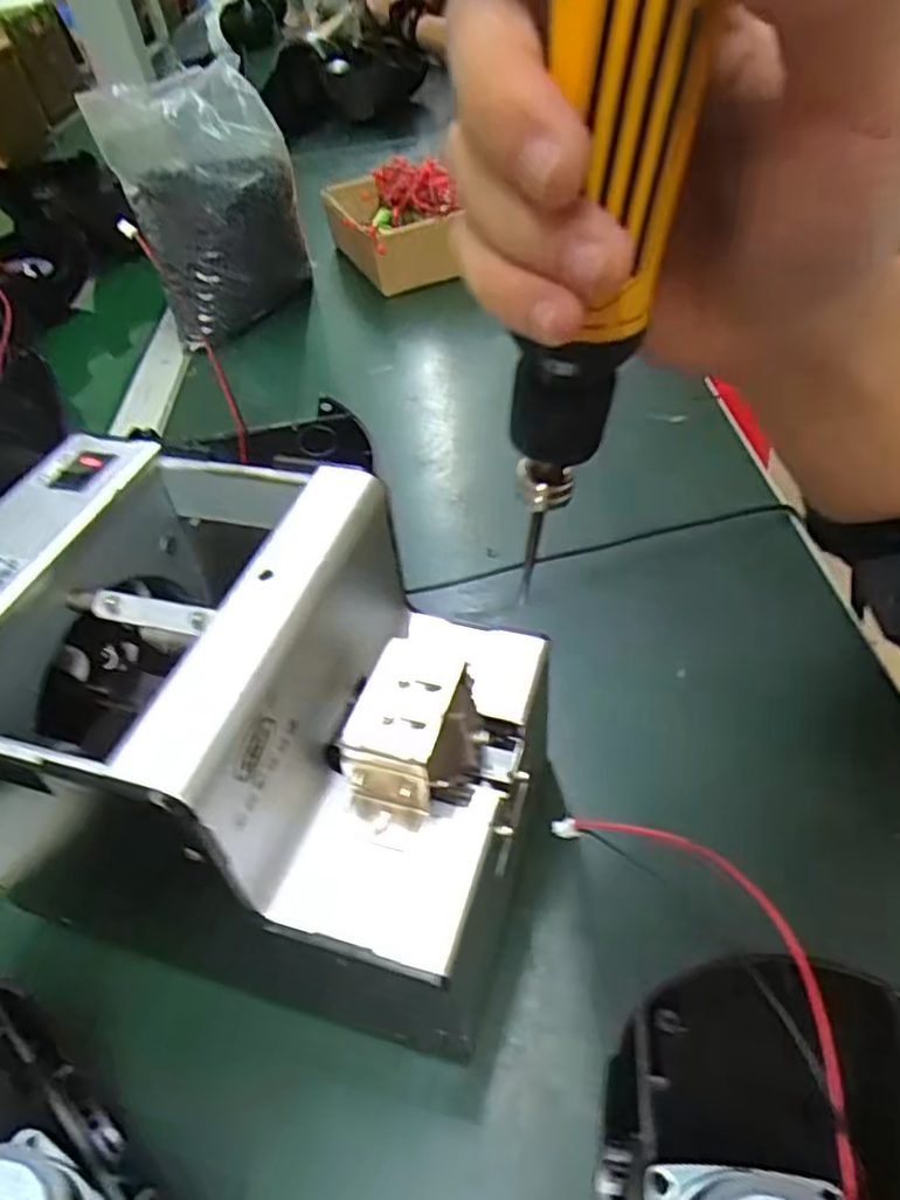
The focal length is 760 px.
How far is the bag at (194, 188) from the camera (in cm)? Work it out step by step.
Opposite edges: (122, 84), (233, 337)
Actual size ≈ 23.4 cm
Size in pixels = sqrt((233 - 122)^2 + (337 - 84)^2) = 276 px
Distance from the camera = focal length * actual size / size in pixels = 760 * 23.4 / 276 = 64.4 cm
